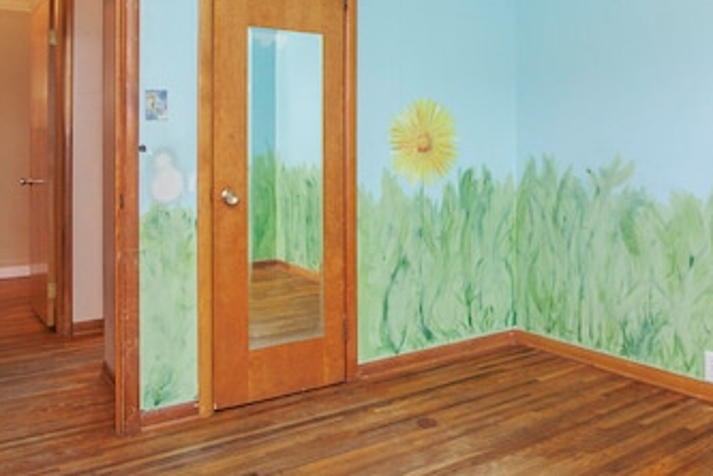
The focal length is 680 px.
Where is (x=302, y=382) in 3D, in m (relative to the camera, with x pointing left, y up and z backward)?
(0.24, -0.70, -3.58)

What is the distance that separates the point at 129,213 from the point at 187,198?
0.24 metres

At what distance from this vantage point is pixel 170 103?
3.16 metres

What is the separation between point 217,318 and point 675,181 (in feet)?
7.53

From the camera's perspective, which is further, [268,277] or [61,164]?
[61,164]

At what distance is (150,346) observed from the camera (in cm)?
324

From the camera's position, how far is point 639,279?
11.3 feet

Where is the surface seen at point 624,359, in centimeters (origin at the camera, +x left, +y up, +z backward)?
(-143, -65, -356)

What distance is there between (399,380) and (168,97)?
182 cm

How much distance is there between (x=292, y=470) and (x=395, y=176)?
5.30 feet

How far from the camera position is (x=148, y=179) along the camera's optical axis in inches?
125

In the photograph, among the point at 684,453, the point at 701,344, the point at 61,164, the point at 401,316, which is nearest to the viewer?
the point at 684,453

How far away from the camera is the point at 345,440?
119 inches

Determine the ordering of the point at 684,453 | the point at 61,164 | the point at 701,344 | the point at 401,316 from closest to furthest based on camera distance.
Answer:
the point at 684,453 → the point at 701,344 → the point at 401,316 → the point at 61,164

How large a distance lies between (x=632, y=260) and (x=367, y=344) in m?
1.48

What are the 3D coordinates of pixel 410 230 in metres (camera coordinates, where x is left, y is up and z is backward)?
(-0.31, 0.05, -3.83)

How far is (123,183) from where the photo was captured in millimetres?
3134

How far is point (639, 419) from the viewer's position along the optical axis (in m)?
3.01

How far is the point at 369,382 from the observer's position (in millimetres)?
3691

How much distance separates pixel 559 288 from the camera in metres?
3.94

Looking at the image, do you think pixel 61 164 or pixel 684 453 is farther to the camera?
pixel 61 164

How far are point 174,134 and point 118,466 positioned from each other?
4.44ft
